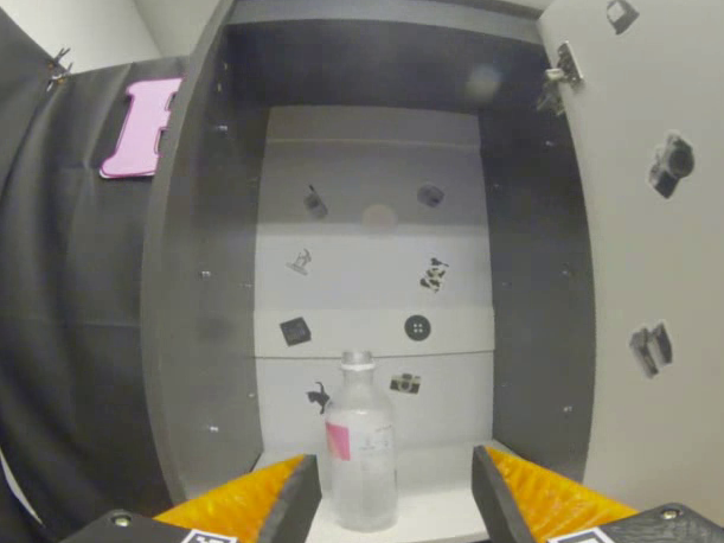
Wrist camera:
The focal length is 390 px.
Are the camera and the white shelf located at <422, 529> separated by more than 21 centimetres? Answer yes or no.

yes

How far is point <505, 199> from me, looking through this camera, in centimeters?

50.4 centimetres

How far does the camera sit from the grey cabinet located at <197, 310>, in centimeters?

30.6 centimetres

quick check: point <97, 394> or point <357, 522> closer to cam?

point <357, 522>

